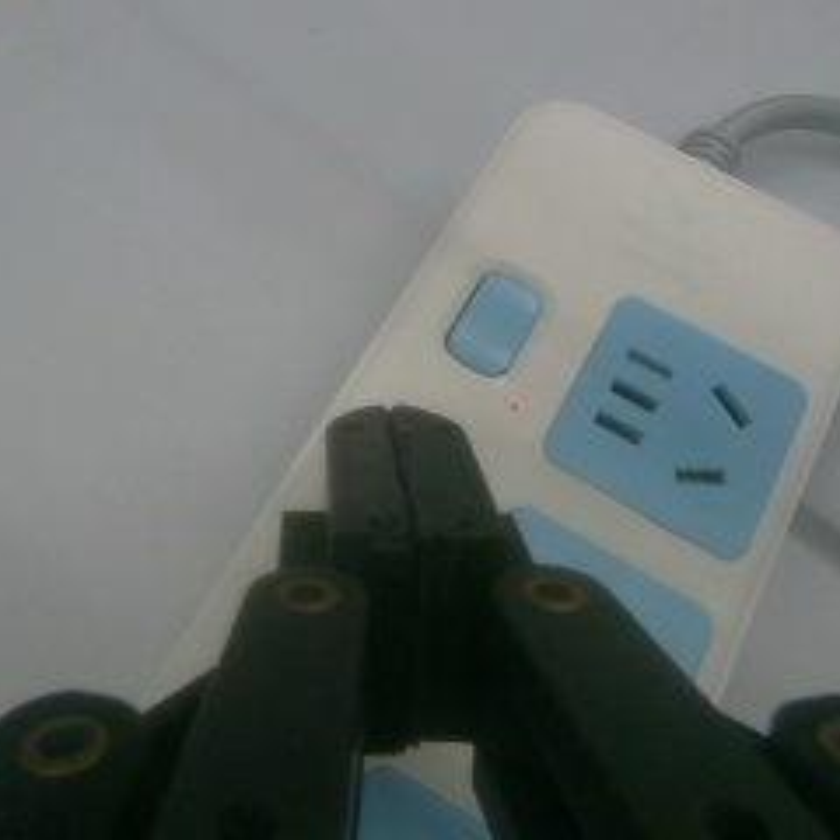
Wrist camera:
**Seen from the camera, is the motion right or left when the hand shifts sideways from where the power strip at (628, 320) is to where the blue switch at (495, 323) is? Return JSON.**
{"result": "left"}

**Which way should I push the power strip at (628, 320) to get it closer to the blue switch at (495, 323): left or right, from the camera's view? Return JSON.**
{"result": "left"}

